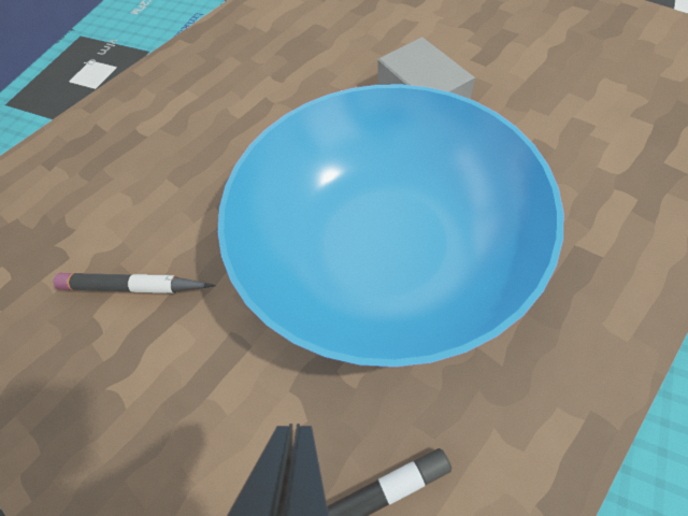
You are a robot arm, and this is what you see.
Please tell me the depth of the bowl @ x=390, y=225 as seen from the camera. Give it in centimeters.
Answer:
~25.8 cm
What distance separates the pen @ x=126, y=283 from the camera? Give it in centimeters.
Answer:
~24.8 cm
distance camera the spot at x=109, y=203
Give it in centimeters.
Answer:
~29.1 cm
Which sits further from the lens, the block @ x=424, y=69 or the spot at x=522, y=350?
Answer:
The block @ x=424, y=69
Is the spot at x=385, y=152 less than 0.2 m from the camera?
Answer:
No
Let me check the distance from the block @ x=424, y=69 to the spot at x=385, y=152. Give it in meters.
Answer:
~0.067 m
